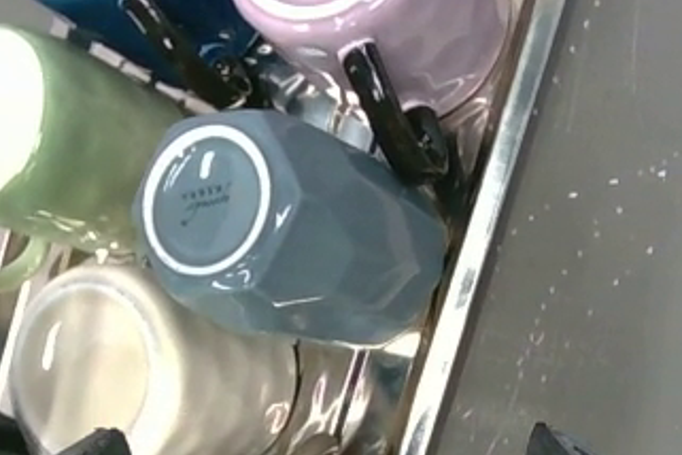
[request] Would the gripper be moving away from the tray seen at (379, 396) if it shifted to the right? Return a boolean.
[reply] False
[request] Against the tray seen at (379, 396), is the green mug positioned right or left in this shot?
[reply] Left
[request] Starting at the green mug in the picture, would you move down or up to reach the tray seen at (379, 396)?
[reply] Down
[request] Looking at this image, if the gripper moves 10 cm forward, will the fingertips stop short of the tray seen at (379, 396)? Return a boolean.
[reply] True
